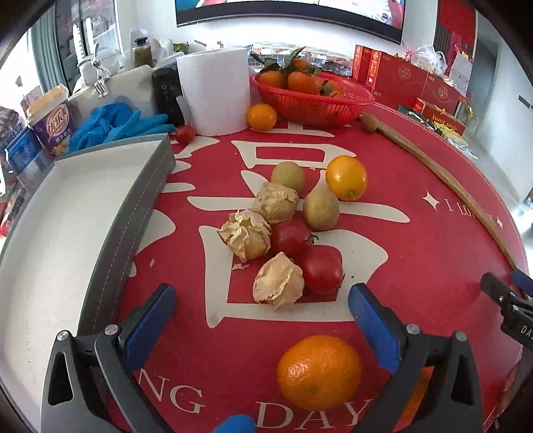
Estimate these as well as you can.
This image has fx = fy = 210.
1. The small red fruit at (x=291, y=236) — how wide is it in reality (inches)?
About 0.9 in, judging by the image.
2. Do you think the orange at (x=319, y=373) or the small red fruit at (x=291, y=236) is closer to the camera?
The orange.
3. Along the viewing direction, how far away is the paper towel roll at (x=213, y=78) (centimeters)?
Estimated at 15.6 cm.
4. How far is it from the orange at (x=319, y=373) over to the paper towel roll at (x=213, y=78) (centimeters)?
Roughly 23.2 cm in a straight line.
